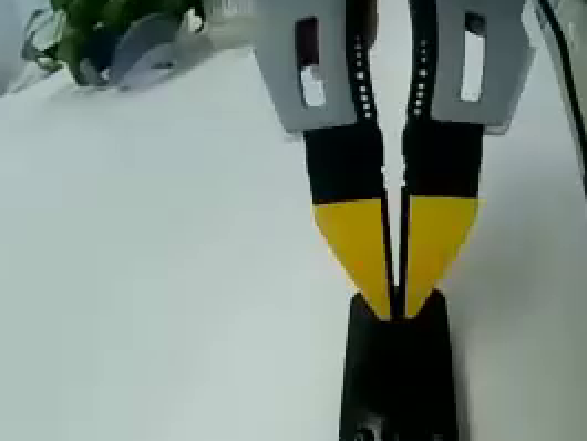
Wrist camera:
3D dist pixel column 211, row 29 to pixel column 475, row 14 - 23.4 in.
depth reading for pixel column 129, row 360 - 7.5 in.
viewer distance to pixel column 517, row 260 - 7.8 in.
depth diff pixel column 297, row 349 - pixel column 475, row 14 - 2.2 in.
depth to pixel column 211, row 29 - 25.3 in.
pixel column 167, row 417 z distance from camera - 6.4 in.
